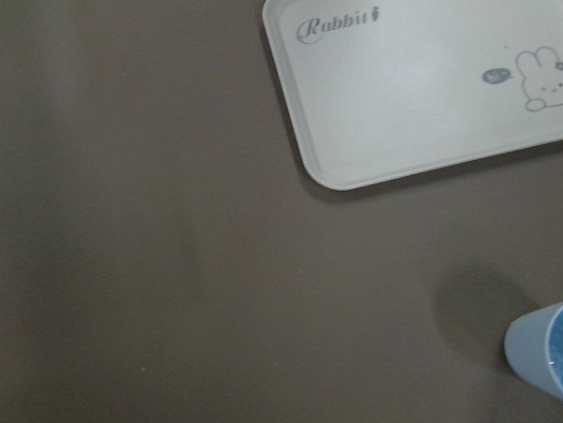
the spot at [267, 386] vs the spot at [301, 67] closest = spot at [267, 386]
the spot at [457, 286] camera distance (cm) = 36.7
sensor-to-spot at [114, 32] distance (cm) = 44.3
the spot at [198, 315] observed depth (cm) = 36.9
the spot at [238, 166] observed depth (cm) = 40.2
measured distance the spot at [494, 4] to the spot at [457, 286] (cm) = 28.8
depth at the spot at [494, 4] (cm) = 43.6
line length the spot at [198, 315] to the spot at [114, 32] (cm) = 29.8
